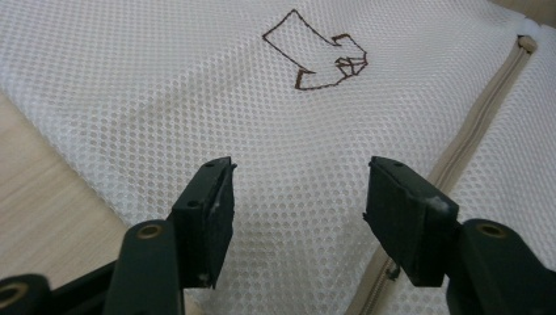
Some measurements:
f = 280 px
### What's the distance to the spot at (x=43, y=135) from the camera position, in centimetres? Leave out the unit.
13.6

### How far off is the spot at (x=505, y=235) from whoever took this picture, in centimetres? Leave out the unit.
6.2

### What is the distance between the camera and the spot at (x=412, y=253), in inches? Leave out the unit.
2.8

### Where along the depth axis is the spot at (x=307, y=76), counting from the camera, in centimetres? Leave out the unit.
17.1

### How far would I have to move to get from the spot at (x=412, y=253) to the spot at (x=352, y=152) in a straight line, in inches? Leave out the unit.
2.9

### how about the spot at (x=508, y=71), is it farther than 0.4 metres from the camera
No.

